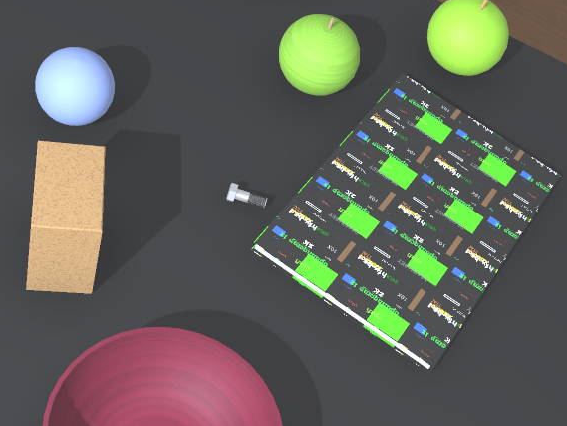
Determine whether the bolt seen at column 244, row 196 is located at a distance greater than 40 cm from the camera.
yes
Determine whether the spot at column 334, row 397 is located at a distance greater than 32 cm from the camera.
yes
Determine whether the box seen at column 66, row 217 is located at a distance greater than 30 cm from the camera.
yes
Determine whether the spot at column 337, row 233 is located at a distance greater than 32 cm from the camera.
yes
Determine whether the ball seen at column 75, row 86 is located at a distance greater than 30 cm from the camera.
yes
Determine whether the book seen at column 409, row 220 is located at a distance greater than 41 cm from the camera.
yes
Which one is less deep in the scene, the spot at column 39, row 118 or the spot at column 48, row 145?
the spot at column 48, row 145
